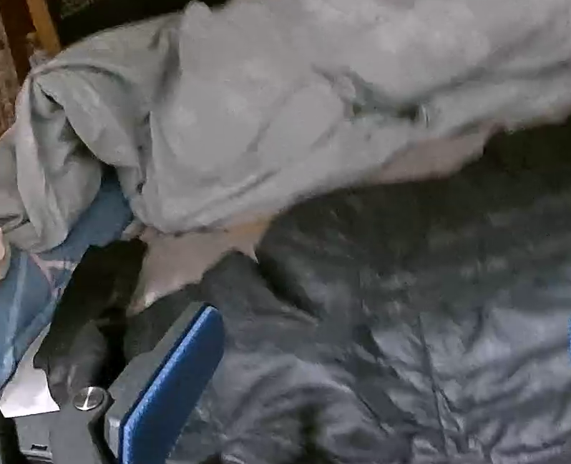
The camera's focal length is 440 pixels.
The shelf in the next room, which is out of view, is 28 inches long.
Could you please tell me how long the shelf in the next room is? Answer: 28 inches long.
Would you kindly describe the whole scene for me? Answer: A black, padded garment with a slight sheen fills much of the lower part of the view, and a crumpled pale grey fabric stretches across the top. Some blue patterned material shows at the left edge. A dark gripper finger with a blue pad reaches in from the lower left corner.
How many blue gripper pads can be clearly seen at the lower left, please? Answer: There is one blue pad.
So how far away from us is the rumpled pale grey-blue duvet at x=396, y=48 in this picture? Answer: about 465 mm
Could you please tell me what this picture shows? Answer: It shows a dark, shiny quilted garment lying in front of a rumpled grey cloth, with part of a gripper at the lower left.
